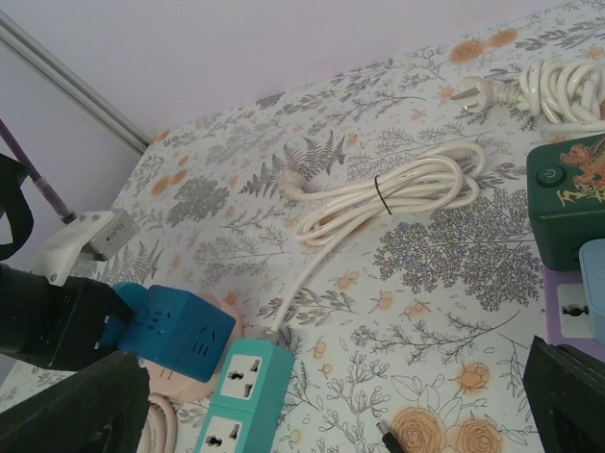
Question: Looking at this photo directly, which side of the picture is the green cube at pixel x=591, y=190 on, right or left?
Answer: Right.

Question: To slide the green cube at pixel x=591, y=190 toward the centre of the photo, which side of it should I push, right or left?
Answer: Right.

